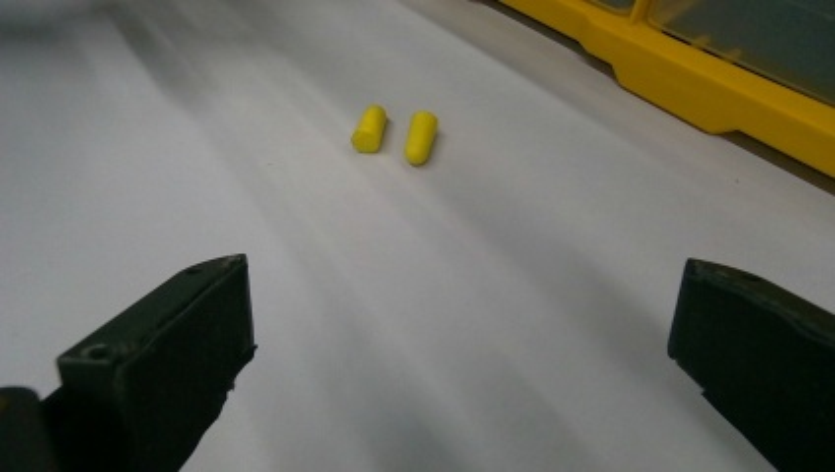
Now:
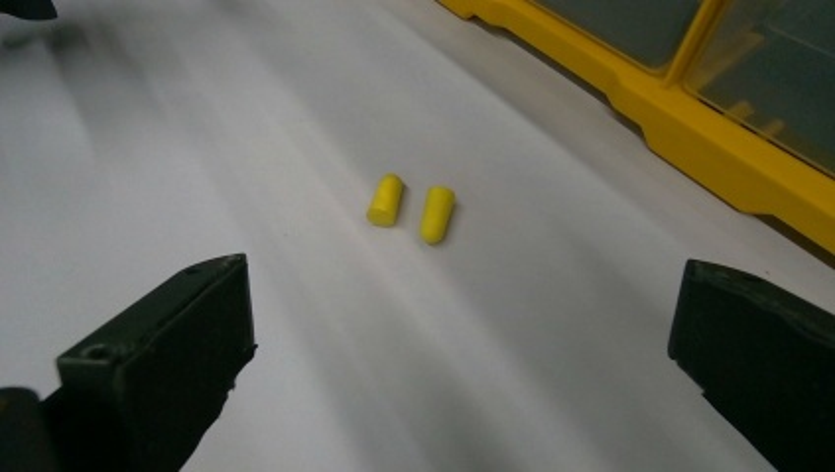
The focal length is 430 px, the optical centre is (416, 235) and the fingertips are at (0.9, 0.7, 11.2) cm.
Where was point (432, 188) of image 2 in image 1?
[416, 113]
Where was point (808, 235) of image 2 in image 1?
[776, 146]
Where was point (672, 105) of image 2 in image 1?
[640, 37]
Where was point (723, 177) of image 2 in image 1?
[693, 102]
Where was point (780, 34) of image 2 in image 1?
out of view
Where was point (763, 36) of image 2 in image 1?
out of view
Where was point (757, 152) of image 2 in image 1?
[723, 72]
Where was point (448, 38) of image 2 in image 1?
[428, 4]
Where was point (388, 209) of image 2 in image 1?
[374, 133]
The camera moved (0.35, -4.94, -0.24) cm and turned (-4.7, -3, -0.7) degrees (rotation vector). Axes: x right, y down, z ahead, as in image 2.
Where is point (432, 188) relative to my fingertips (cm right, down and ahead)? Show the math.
Same point in image 1: (416, 113)
Lens distortion: small
Without the rotation = (416, 113) rotated by (4.7, 3, 0.7) degrees = (441, 74)
Shift in y = 74 - 188 = -114 px
Pixels from centre = 74 - 235 = -161 px
Depth = (focal length * move down - pixels from centre * move ahead) / shift = (430 * (-4.94) - (-161) * (-0.24)) / (-114) = (-2124.2 - 38.64) / (-114) = -2162.84 / (-114) = 19.0 cm
Right of the camera = (x - centre x) * depth / focal length = (432 - 416) * 19.0 / 430 = 0.7 cm
Down from the camera = (y - centre y) * depth / focal length = (188 - 235) * 19.0 / 430 = -2.1 cm
Offset = (right, down, depth) - fingertips = (0.7, -2.1, 19.0) - (0.9, 0.7, 11.2) = (-0.2, -2.8, 7.8) cm
Between the fingers? no
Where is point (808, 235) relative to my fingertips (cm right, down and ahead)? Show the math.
Same point in image 1: (776, 146)
Lens distortion: small
Without the rotation = (776, 146) rotated by (4.7, 3, 0.7) degrees = (826, 108)
Shift in y = 108 - 235 = -127 px
Pixels from centre = 108 - 235 = -127 px
Depth = (focal length * move down - pixels from centre * move ahead) / shift = (430 * (-4.94) - (-127) * (-0.24)) / (-127) = (-2124.2 - 30.48) / (-127) = -2154.68 / (-127) = 17.0 cm
Right of the camera: about 15.7 cm
Down from the camera: about 0.0 cm
Offset = (right, down, depth) - fingertips = (15.7, 0.0, 17.0) - (0.9, 0.7, 11.2) = (14.8, -0.7, 5.8) cm
Between the fingers? no
